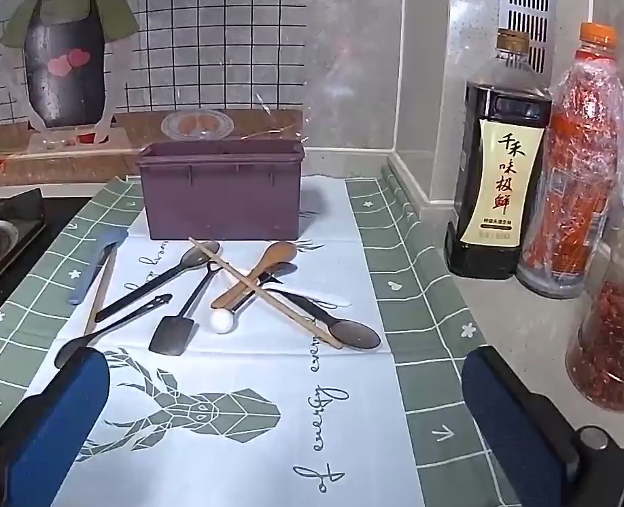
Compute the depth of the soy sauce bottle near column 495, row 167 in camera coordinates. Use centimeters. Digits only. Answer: 38.2
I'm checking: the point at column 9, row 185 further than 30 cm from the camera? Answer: Yes
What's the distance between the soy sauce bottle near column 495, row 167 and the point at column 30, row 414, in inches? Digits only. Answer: 16.2
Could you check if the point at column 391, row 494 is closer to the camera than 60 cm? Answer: Yes
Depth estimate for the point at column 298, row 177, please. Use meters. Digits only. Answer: 0.463
